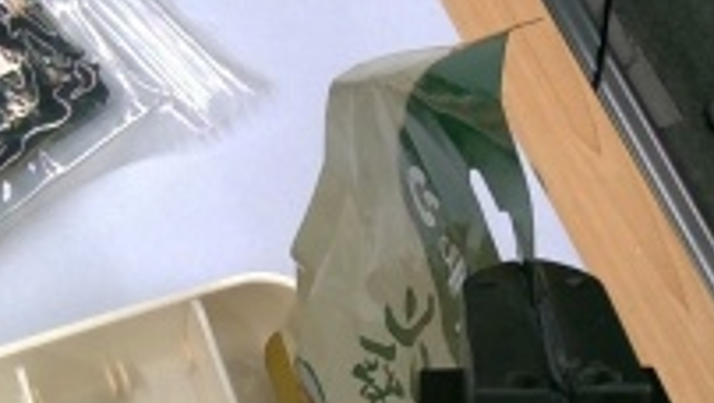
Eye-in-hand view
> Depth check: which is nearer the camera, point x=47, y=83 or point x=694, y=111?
point x=47, y=83
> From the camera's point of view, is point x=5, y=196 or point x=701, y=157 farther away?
point x=701, y=157
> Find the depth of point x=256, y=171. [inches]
12.5
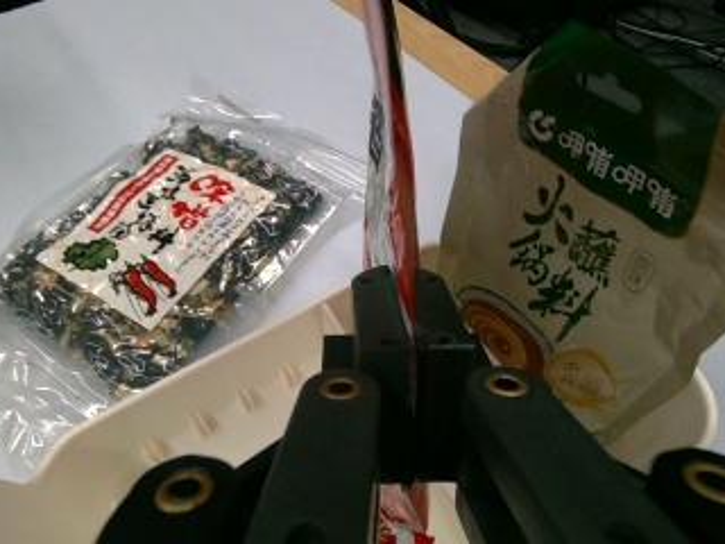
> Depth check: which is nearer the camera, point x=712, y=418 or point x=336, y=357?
point x=336, y=357
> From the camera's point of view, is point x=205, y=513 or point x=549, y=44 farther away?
point x=549, y=44
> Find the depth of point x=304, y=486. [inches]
2.1
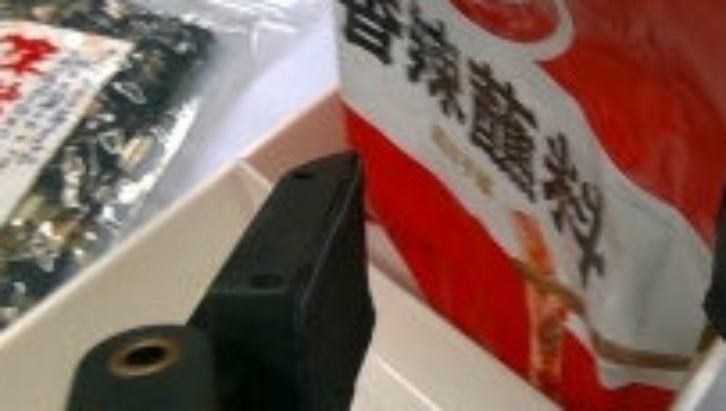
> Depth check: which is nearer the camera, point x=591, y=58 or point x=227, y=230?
point x=591, y=58
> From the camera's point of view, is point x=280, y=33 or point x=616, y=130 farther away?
point x=280, y=33
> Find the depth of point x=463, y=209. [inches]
7.7
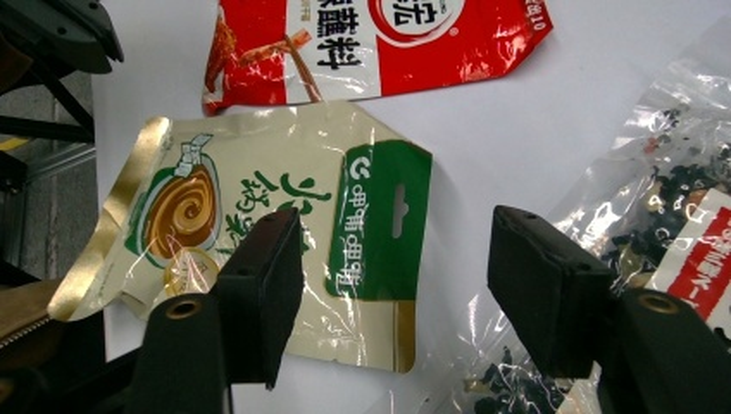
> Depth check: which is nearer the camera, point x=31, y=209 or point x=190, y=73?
point x=190, y=73
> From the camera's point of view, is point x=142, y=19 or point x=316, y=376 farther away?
point x=142, y=19
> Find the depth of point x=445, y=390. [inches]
5.5
